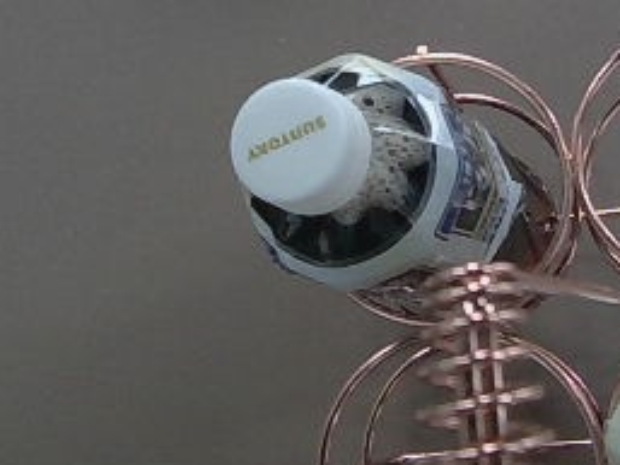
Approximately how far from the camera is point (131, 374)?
0.472 m

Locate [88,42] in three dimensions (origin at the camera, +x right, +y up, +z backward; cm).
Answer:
(-9.9, 8.6, -50.7)

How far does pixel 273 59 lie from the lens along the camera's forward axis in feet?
1.652

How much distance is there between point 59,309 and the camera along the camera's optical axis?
1.572ft

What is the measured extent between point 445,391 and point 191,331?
0.351 ft

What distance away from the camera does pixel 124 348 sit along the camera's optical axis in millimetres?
475

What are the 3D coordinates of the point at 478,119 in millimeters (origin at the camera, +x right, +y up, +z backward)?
(75, 50, -495)

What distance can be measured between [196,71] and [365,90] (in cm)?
20.5

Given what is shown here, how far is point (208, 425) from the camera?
0.467 m

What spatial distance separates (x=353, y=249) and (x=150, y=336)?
0.588ft

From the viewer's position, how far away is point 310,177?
0.985 feet

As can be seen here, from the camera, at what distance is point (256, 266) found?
481mm

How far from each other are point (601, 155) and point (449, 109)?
7.37 inches

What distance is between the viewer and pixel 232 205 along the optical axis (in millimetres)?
488

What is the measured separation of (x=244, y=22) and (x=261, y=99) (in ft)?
0.692

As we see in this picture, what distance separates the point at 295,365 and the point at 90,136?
134mm

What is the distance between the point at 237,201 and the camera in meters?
0.488

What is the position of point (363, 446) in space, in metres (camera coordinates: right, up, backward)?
(0.022, -0.085, -0.463)
